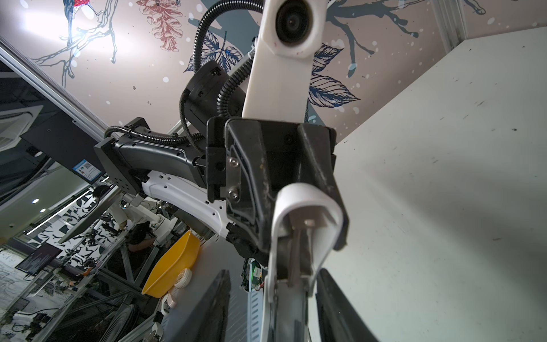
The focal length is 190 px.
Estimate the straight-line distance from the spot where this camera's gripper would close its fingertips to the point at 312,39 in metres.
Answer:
0.12

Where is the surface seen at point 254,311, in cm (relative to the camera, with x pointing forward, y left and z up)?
(40.0, 3.7, -28.0)

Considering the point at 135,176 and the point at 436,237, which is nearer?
the point at 436,237

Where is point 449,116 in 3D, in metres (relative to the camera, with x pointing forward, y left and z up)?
(0.410, -0.379, 0.102)

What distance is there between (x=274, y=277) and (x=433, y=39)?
0.85 meters

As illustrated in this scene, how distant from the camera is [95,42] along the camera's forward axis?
52.6 centimetres

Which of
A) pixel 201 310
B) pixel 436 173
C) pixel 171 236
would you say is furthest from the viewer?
pixel 171 236

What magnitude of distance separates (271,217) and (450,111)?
0.54 metres

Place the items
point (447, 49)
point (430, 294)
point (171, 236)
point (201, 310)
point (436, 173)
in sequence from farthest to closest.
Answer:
point (171, 236) > point (447, 49) > point (436, 173) > point (430, 294) > point (201, 310)

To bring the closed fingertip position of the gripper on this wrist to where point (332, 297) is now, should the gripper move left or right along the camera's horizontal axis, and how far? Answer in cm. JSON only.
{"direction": "right", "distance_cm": 2.4}

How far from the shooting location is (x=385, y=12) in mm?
573

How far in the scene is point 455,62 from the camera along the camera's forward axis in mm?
513

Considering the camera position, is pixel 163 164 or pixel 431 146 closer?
pixel 163 164

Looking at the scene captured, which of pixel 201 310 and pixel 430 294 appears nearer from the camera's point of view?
pixel 201 310

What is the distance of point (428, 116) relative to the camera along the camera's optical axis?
1.483ft

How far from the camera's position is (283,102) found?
0.454ft

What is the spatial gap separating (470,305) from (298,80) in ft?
0.99

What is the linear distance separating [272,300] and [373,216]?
1.135 feet

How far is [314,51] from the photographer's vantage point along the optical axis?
0.384ft

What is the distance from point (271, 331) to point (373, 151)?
19.36 inches

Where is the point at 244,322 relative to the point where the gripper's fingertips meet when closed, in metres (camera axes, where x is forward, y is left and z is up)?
(0.306, 0.057, -0.251)

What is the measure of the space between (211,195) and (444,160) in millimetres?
418

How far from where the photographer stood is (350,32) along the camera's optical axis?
1.917ft

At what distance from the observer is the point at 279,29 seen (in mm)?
109

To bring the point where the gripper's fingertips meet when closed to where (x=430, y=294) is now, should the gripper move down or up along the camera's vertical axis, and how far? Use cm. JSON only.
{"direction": "down", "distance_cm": 10.1}

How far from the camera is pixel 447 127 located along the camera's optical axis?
39.6cm

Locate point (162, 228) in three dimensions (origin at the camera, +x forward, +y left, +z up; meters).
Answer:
(1.195, 0.685, -0.356)
